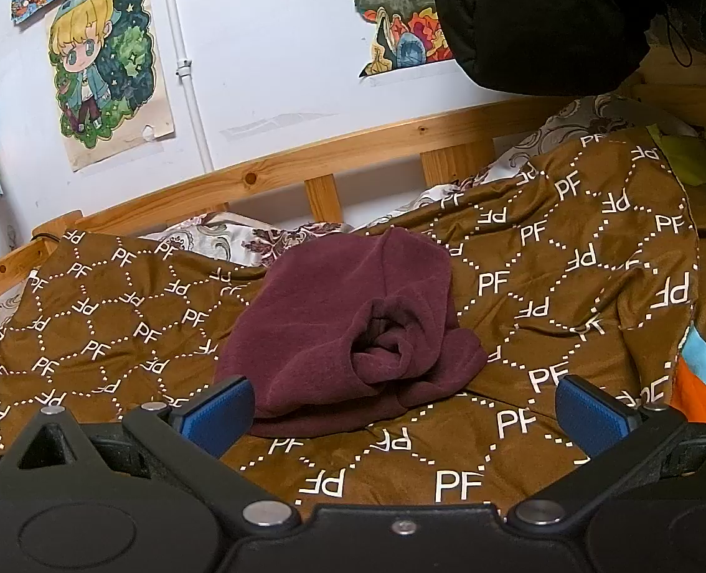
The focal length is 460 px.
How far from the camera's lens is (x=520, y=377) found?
13.87 inches

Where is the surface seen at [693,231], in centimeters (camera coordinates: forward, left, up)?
(32.6, -29.6, 4.6)

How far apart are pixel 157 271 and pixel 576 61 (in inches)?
24.55

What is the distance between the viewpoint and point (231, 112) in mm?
774

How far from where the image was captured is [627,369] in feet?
0.98

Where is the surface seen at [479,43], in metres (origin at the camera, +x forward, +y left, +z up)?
(0.452, -0.134, 0.270)

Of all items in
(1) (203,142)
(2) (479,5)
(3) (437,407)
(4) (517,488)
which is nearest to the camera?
(4) (517,488)

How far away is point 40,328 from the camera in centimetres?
51.6

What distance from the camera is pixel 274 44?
2.383ft

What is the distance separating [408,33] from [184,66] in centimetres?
40.6

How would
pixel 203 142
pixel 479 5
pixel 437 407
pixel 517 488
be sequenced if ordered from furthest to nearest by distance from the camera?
pixel 203 142
pixel 479 5
pixel 437 407
pixel 517 488

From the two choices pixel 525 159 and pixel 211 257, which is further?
pixel 211 257

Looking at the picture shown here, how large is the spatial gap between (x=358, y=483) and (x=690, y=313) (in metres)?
0.27

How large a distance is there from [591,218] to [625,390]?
0.703ft

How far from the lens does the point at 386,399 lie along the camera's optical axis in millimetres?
365

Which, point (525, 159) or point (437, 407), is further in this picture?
point (525, 159)

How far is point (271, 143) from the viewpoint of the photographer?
790 mm

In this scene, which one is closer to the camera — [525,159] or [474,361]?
[474,361]

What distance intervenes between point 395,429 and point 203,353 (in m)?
0.29

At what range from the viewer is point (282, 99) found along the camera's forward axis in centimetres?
76.2

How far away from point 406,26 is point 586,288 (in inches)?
21.93

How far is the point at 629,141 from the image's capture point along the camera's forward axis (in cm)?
43.9

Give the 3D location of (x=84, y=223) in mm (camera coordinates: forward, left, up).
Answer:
(802, 531, 117)
